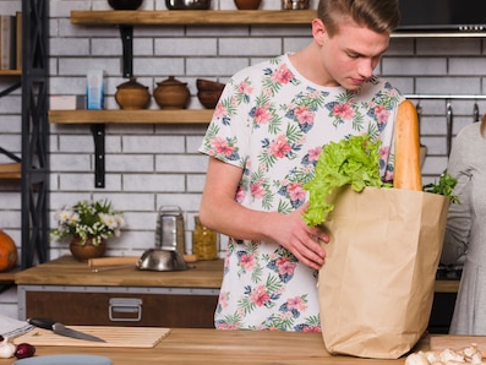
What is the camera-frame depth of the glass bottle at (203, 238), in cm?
486.7
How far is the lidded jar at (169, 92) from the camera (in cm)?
485.9
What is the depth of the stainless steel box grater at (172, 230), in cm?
493.8
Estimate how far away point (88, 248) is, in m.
4.832
